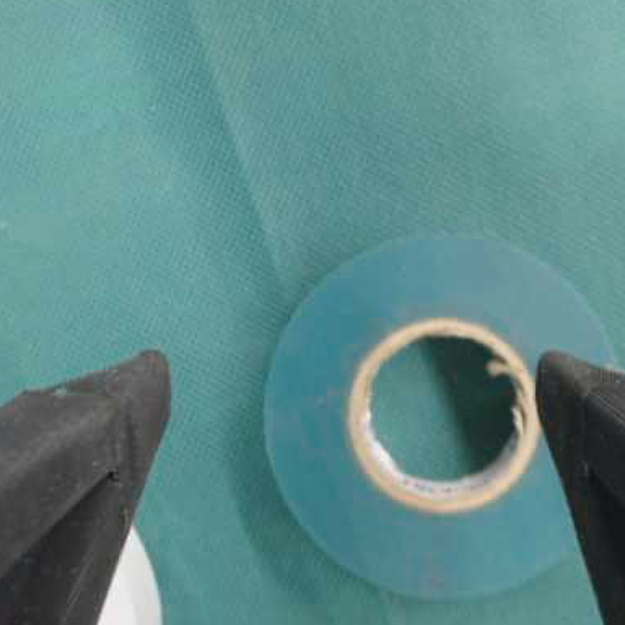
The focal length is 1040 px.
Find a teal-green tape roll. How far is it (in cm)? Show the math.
Pixel: (443, 529)
Edge pixels: (393, 591), (466, 239)
Span in pixels = √((466 − 393)² + (591 − 239)²) = 359 px
Actual span ≈ 7.7 cm
Depth = focal length × actual span ÷ span in pixels = 1040 × 7.7 ÷ 359 = 22.3 cm
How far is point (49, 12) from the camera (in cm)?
23.7
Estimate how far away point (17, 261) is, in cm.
23.7
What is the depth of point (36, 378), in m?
0.24
